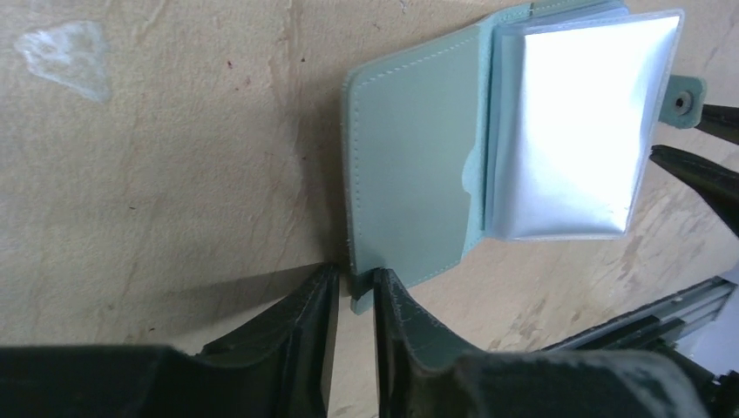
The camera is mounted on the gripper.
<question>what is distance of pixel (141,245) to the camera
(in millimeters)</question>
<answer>~110mm</answer>
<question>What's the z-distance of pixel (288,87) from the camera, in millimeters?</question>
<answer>~113mm</answer>
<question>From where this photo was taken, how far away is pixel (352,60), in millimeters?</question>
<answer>~120mm</answer>
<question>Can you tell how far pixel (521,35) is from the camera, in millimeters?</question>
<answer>~132mm</answer>
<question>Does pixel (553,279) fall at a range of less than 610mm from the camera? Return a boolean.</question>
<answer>true</answer>
